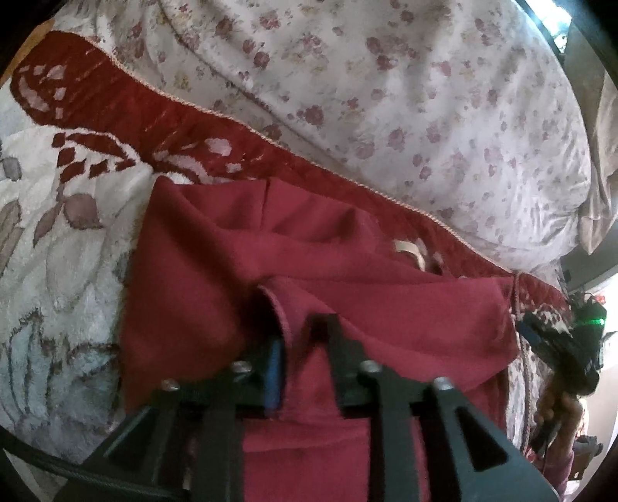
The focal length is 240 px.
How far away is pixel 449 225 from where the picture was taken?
356mm

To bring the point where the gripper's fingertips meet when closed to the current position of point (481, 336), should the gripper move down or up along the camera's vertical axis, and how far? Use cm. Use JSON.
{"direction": "down", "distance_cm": 4.5}

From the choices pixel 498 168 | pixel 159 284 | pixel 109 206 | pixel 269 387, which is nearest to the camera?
pixel 269 387

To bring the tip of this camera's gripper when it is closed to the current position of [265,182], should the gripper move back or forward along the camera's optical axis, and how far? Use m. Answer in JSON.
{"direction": "forward", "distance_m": 0.040}

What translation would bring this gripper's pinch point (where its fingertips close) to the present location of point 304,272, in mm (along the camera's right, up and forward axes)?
(0, 27, 2)

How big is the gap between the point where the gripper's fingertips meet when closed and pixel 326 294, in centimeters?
2.0

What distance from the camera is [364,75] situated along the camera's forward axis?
0.719 ft

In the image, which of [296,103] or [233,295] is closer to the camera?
[233,295]

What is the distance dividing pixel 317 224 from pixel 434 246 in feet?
0.684

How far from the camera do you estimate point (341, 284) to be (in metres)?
0.138

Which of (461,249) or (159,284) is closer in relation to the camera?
(159,284)

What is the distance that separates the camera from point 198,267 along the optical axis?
106 mm

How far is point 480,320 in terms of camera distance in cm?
19.3

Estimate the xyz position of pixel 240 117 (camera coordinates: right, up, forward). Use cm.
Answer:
(-7.9, 17.2, 24.4)

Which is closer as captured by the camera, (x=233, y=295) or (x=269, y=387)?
(x=269, y=387)

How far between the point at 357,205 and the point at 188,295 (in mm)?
220

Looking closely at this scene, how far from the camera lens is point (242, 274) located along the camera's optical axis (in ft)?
0.352

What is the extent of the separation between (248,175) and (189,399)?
0.189 metres

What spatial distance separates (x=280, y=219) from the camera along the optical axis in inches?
6.75

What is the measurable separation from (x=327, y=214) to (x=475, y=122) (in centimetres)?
30.9

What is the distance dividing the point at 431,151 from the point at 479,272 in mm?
253

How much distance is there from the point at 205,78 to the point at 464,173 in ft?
1.282

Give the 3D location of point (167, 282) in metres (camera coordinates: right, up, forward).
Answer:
(-0.064, -0.011, 0.097)

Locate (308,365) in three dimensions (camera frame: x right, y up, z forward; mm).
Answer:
(1, -47, 97)

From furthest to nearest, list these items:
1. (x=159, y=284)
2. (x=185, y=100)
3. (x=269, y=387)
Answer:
(x=185, y=100) > (x=159, y=284) > (x=269, y=387)

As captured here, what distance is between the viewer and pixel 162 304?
3.58 inches

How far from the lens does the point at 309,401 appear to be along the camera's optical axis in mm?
91
